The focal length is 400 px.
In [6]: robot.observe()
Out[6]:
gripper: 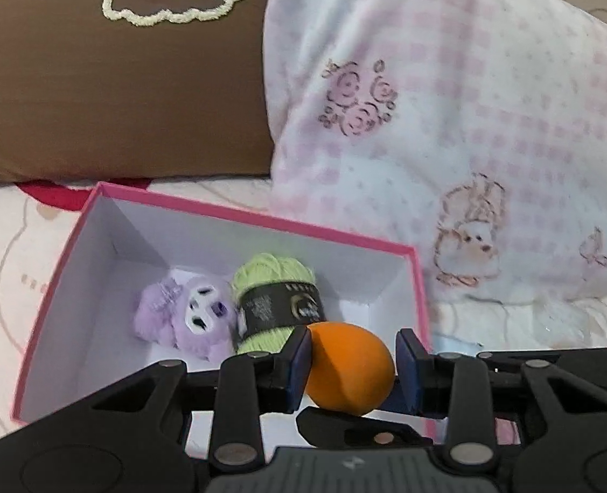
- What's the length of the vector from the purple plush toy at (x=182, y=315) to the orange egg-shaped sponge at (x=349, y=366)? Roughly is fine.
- 222 mm.
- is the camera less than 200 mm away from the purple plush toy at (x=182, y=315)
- No.
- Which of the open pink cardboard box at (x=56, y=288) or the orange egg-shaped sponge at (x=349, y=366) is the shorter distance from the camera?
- The orange egg-shaped sponge.
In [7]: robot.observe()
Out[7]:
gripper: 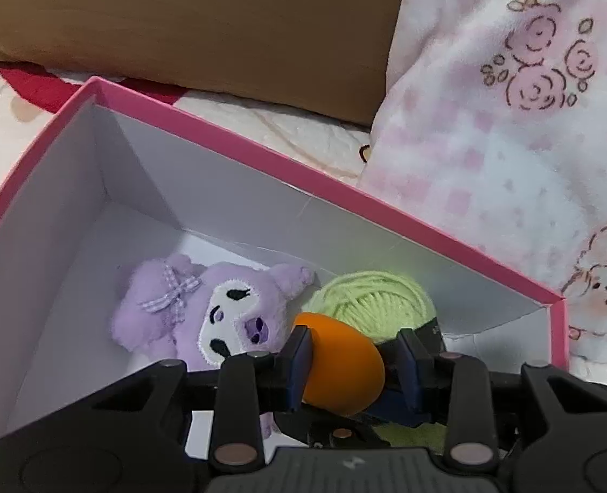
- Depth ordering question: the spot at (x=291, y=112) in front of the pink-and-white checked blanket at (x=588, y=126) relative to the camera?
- No.
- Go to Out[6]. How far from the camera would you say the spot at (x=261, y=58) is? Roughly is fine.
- 356 mm.
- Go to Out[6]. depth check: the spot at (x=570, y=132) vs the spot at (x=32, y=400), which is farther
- The spot at (x=570, y=132).
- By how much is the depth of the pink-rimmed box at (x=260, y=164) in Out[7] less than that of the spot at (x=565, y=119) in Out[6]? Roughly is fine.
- 186 mm.
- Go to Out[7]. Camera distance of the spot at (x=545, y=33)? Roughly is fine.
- 174 mm.
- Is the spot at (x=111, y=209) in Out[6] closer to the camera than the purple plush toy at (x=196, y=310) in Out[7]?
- No.
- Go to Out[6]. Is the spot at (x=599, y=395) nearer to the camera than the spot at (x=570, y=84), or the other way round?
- The spot at (x=599, y=395).
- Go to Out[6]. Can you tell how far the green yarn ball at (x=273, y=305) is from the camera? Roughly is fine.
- 323 mm.
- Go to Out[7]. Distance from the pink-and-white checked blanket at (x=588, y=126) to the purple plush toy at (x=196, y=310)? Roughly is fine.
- 257 mm.
